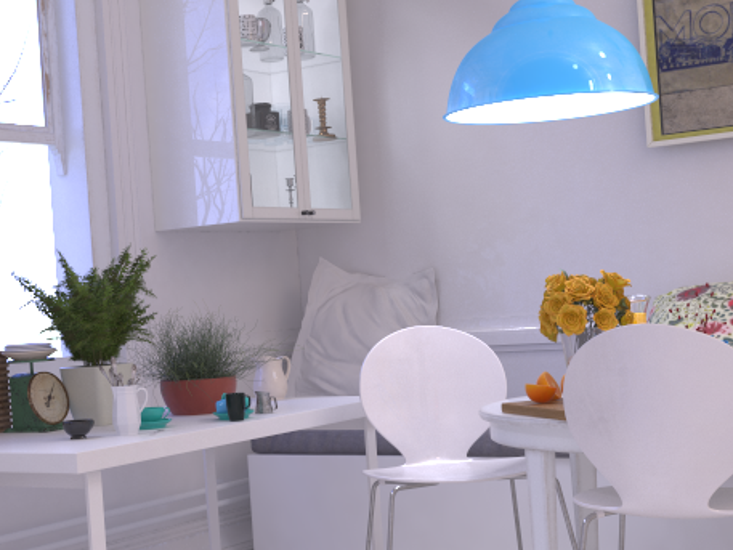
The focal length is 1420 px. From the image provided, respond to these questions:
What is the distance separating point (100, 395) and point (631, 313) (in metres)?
1.48

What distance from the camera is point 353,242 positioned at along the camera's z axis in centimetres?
587

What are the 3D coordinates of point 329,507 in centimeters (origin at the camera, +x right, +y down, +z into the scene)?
(-13, 83, 507)

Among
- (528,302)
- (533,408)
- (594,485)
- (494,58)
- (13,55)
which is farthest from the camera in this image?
(528,302)

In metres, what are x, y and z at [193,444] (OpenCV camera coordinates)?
(-0.45, 0.44, 3.67)

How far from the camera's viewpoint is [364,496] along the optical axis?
4995 mm

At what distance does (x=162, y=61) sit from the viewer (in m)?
5.16

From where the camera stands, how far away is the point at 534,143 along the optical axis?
215 inches

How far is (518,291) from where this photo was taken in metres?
5.50

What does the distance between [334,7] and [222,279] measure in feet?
3.80

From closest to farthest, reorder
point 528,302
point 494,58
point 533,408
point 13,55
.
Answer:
point 533,408 < point 494,58 < point 13,55 < point 528,302

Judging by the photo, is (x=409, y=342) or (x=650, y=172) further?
(x=650, y=172)

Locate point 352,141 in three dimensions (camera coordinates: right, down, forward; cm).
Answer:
(-6, -53, 567)

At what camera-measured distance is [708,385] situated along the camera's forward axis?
303 centimetres

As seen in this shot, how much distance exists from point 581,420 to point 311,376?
2511mm

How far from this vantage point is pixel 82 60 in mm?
4968

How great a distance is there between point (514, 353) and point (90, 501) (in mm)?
2476

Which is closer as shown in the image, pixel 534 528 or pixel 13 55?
pixel 534 528

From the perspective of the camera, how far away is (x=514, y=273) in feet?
18.1

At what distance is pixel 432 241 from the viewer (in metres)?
5.68

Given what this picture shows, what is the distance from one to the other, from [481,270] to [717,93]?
1.10 metres

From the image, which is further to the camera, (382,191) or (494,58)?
(382,191)

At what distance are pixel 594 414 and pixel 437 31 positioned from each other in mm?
2794
